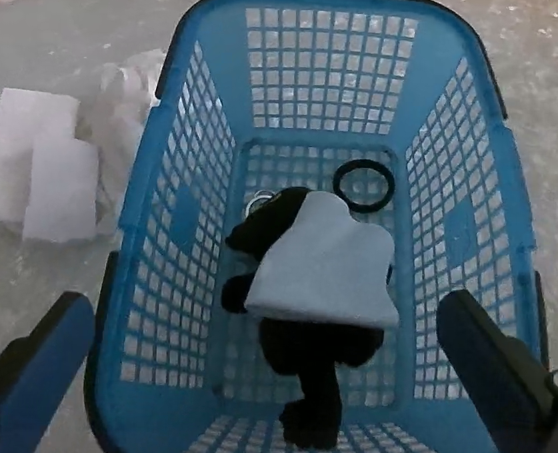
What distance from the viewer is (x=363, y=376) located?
259 mm

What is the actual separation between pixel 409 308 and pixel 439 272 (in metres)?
0.044

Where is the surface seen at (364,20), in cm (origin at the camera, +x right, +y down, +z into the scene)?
(5.5, -12.8, 23.0)

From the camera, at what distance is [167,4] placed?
0.415 m

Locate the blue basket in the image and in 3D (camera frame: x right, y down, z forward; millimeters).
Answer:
(191,96), at (-49, -72, 216)

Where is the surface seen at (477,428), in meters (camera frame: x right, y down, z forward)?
(0.089, 0.094, 0.154)

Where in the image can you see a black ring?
[365, 186]

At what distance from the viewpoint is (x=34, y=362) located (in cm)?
7.4

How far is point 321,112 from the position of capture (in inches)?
12.00

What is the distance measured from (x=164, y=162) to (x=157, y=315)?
0.242ft

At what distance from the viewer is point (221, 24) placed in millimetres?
229

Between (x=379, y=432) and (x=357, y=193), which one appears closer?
(x=379, y=432)

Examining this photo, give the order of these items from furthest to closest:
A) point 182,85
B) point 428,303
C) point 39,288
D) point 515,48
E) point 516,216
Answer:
point 515,48 → point 39,288 → point 428,303 → point 182,85 → point 516,216

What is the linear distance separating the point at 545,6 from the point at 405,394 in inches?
20.82

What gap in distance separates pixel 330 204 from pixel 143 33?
0.313 metres

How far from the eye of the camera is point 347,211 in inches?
9.24

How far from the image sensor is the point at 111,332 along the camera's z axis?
0.479 feet

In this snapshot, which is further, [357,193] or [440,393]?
[357,193]

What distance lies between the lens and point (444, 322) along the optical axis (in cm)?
10.3

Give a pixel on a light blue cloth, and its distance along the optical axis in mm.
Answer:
(325, 269), 203 mm
